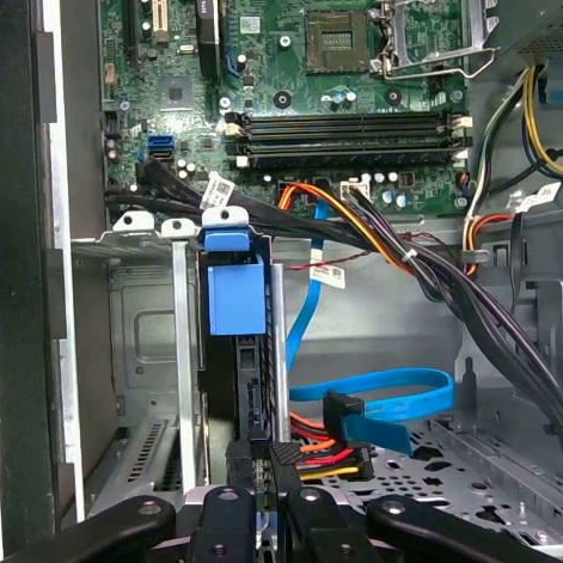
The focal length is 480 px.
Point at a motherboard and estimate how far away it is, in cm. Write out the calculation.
Pixel: (255, 87)
Endpoints: (103, 102), (466, 102)
Size in the image = 466 − 103 = 363 px
Actual size ≈ 24.6 cm
Depth = focal length × actual size / size in the image = 480 × 24.6 / 363 = 32.5 cm
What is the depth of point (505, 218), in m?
0.288
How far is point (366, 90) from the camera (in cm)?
32.0
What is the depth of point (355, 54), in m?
0.317
